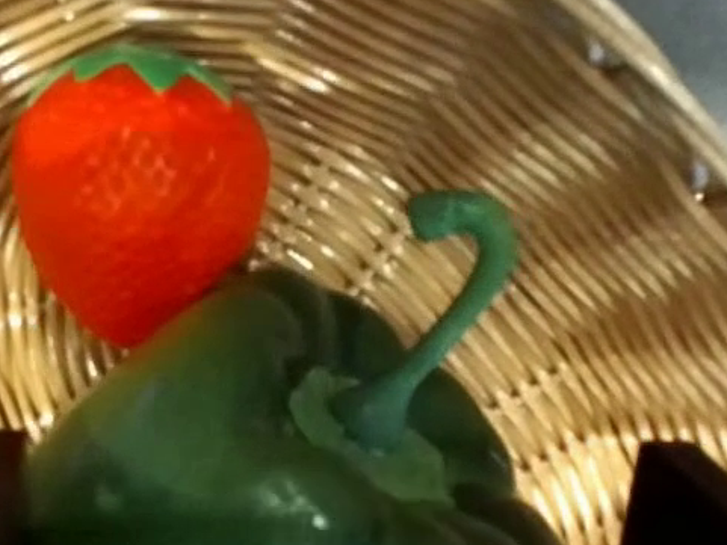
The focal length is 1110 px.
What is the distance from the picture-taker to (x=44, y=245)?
18.6 centimetres

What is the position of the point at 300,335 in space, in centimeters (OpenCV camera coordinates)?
(-1.0, 1.0, 16.9)

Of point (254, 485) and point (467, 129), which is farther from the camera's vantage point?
point (467, 129)

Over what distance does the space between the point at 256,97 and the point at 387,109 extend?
2.6 cm

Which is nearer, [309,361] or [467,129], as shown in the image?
[309,361]

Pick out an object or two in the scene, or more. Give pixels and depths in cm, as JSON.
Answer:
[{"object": "red strawberry", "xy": [136, 193], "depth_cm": 18.2}, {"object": "green pepper", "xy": [283, 541], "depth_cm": 13.9}]

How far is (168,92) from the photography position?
0.182m

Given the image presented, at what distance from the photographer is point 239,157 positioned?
187 mm

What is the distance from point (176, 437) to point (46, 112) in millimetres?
68

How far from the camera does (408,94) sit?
20.0 cm

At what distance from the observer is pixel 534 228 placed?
0.207 metres

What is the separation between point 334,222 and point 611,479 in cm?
7.2

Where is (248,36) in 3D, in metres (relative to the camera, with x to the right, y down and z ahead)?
(-0.021, -0.042, 0.200)

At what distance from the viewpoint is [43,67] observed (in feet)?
0.648

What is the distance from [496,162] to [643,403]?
0.171 ft

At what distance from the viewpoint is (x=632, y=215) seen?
18.8 cm

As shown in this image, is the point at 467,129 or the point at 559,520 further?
the point at 559,520

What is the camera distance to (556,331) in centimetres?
21.8
